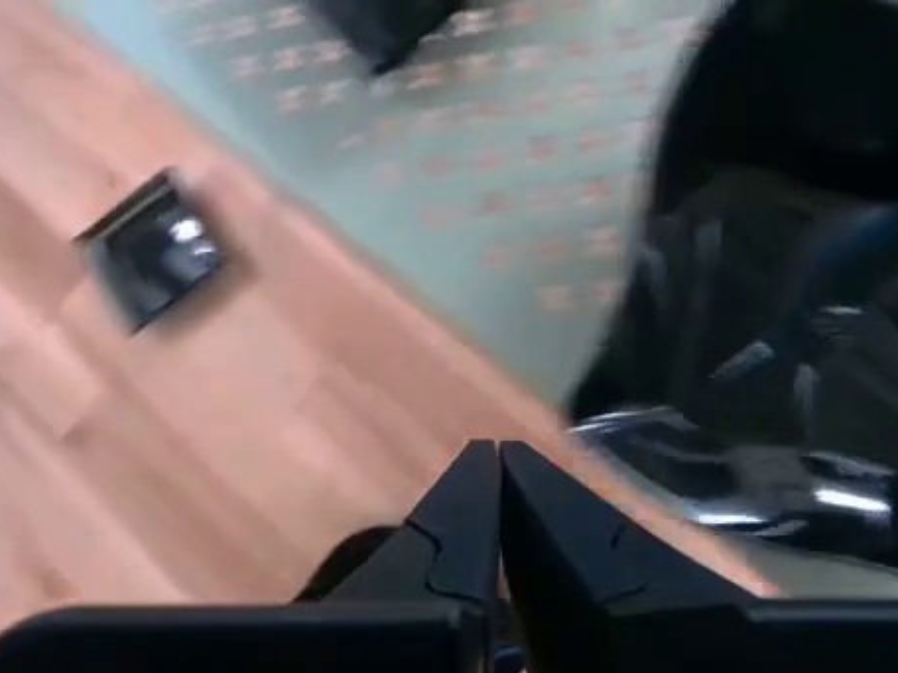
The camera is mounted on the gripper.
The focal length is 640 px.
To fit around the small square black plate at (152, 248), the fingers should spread 6.3 cm.
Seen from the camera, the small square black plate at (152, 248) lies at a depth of 32.2 cm.
